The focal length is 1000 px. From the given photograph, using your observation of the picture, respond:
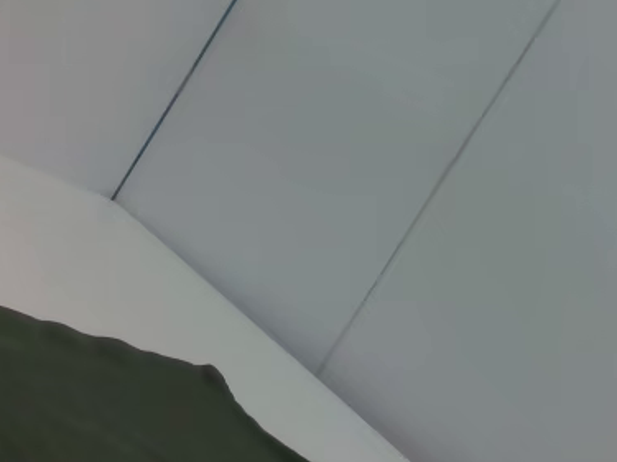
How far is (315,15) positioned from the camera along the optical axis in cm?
122.1

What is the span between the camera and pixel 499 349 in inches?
39.98

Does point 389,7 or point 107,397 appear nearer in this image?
point 107,397

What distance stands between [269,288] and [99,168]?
0.28m

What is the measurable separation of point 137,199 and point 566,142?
1.812 feet

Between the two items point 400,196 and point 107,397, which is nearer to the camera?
point 107,397

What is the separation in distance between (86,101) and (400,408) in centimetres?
51.6

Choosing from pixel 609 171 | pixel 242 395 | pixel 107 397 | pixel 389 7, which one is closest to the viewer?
pixel 107 397

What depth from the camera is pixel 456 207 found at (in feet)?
3.55

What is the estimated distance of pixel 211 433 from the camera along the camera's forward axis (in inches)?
28.44

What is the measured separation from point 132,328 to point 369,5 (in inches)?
21.01

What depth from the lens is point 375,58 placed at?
46.07 inches

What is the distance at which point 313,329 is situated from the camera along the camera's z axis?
1136mm

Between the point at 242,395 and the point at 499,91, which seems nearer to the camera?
the point at 242,395

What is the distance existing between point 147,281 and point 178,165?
0.936ft

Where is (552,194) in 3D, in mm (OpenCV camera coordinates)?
(251, -37, 1027)

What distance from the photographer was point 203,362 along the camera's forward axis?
889mm

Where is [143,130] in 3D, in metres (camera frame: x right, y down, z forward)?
(-0.209, -0.128, 1.285)

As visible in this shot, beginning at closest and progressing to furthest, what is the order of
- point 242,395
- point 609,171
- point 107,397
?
1. point 107,397
2. point 242,395
3. point 609,171

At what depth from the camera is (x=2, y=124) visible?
1134 millimetres

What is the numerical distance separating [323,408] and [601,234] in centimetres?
32.5

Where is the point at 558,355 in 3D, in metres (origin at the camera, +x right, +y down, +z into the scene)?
(0.246, 0.123, 0.982)

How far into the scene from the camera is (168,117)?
1.29 metres
